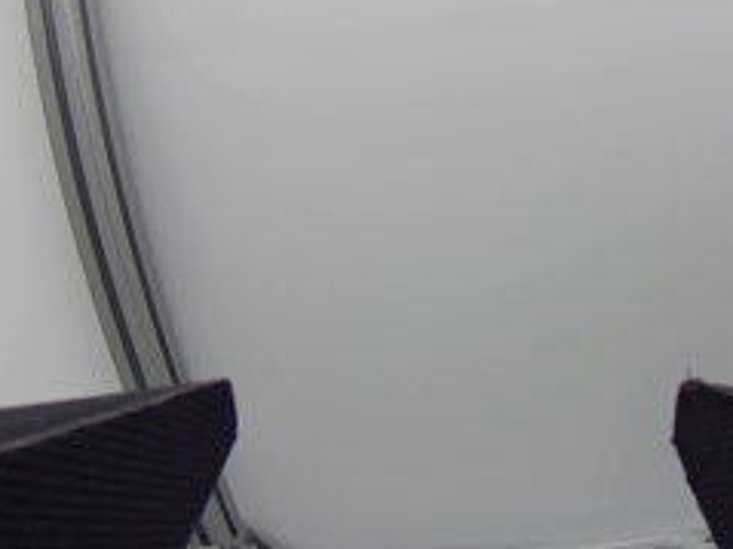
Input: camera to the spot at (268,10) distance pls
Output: roughly 44.2 cm
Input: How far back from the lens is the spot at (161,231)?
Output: roughly 52.5 cm
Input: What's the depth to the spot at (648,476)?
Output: roughly 51.0 cm
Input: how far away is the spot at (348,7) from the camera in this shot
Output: roughly 42.9 cm
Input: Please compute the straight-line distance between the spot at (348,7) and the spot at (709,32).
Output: roughly 23.5 cm
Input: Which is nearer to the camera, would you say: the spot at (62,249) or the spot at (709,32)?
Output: the spot at (709,32)
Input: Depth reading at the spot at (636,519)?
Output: roughly 52.8 cm
